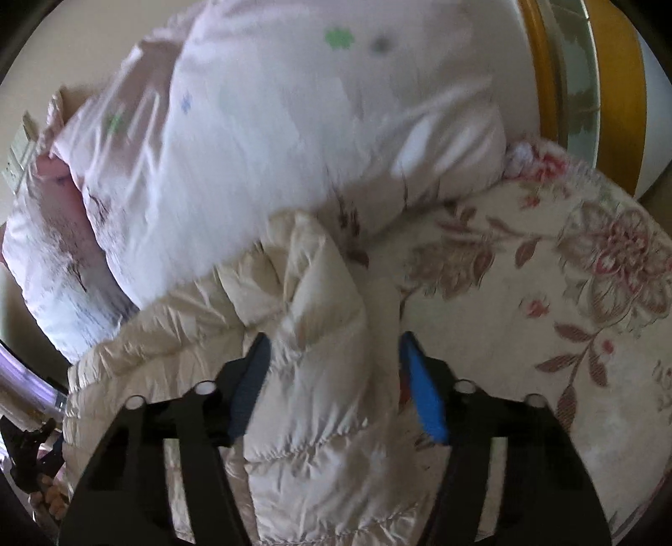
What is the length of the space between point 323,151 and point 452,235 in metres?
0.14

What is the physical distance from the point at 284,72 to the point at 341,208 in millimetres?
120

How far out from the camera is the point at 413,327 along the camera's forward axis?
7.48 inches

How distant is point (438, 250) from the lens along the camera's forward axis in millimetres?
225

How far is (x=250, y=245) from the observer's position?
0.22m

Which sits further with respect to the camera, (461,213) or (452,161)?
(461,213)

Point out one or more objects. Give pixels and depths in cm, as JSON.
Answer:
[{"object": "bedspread", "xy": [546, 294], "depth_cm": 15.3}]

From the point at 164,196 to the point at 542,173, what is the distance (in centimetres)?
41.8

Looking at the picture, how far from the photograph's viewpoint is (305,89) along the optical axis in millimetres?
144

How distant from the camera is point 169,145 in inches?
6.74

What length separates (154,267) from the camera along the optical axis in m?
0.23

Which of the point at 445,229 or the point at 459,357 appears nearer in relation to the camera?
the point at 459,357

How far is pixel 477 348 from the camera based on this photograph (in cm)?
15.8

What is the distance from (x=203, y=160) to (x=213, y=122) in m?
0.03

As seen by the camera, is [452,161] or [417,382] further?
[452,161]

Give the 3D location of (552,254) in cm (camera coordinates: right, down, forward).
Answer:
(19.2, -1.8, 16.8)

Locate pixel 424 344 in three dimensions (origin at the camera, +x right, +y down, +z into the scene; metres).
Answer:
(0.066, 0.052, 0.179)

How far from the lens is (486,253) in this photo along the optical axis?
7.92 inches
